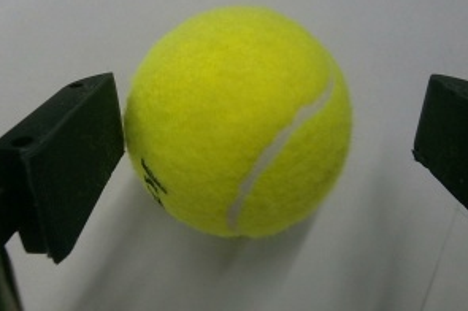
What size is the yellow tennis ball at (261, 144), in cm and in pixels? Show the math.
Real span ≈ 5.5 cm
Edge pixels: (158, 41), (318, 202)
Span in the image = √((318 − 158)² + (202 − 41)²) = 227 px
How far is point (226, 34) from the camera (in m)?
0.080
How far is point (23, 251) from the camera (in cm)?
11.2
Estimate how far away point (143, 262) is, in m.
0.116
